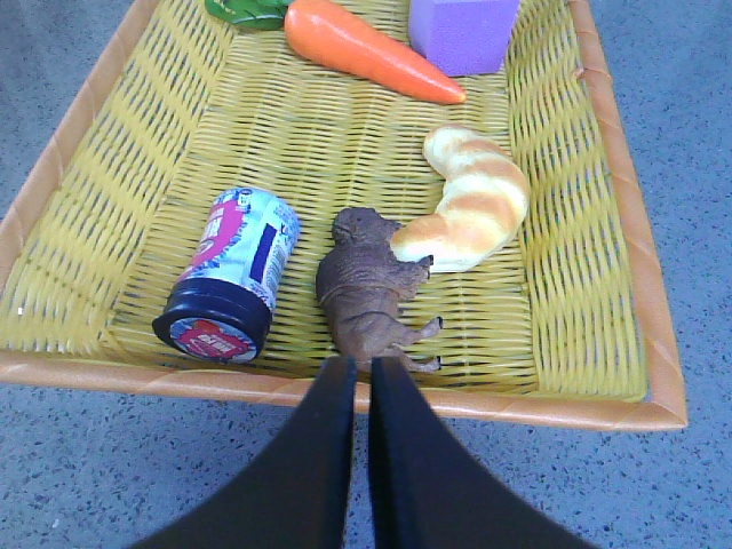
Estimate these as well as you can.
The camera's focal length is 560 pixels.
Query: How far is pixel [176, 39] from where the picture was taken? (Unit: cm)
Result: approx. 36.5cm
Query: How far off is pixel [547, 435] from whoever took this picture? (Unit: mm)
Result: approx. 287mm
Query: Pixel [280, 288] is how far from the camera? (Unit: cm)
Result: approx. 30.6cm
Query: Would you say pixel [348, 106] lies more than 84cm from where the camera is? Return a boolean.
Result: false
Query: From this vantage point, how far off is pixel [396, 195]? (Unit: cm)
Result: approx. 35.4cm
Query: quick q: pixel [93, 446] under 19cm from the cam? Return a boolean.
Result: false
